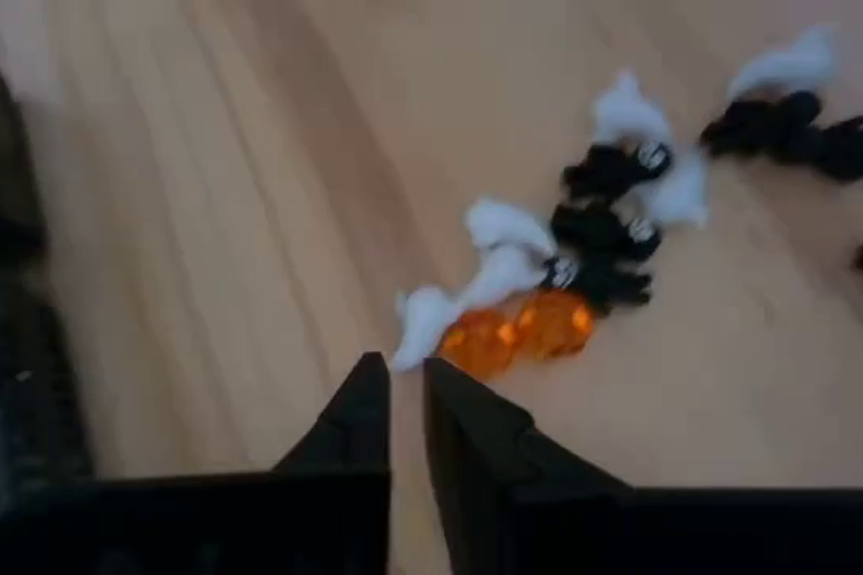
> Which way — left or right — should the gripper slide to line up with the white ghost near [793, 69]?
right
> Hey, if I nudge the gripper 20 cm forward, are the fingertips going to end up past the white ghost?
yes
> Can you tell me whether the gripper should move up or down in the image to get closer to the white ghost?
up
